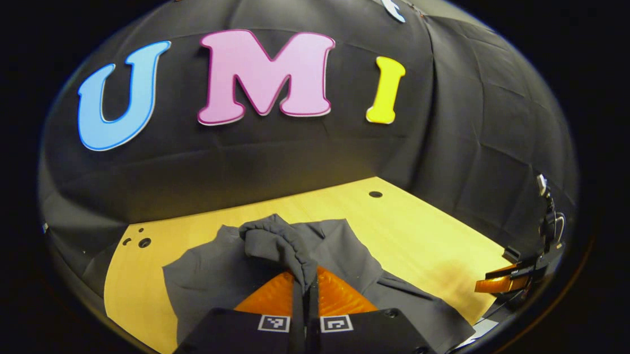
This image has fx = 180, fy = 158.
(1) Compared with the dark grey shirt at (211,271), is the light wooden table at (426,235) closer to the camera? (yes/no)
Solution: no
(2) Compared with the spot at pixel (287,213), is the spot at pixel (325,164) closer to the camera? (yes/no)
Solution: no
(3) Compared with the spot at pixel (300,83), is the spot at pixel (312,115) closer to the camera? (yes/no)
Solution: no
(4) Compared with the spot at pixel (425,267), is the spot at pixel (387,230) closer to the camera? (yes/no)
Solution: no
(5) Distance of the spot at pixel (421,90) from the lens? Roughly is fine. Spell it out.
Solution: fifty-eight centimetres
